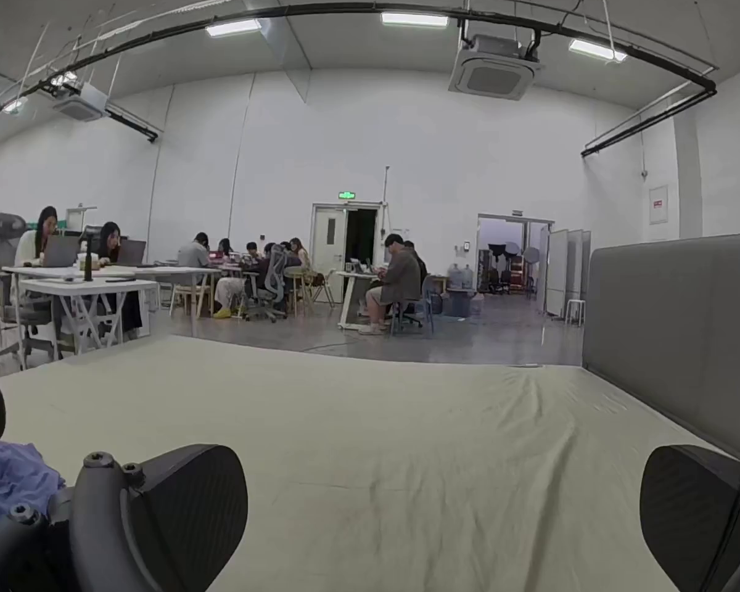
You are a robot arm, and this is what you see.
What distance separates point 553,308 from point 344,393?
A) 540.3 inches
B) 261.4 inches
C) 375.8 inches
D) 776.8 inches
B
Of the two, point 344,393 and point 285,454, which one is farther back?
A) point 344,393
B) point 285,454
A
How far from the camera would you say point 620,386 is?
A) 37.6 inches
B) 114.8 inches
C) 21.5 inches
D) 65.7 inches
A
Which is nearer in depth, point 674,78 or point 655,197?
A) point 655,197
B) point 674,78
B
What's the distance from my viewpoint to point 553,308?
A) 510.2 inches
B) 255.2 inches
B
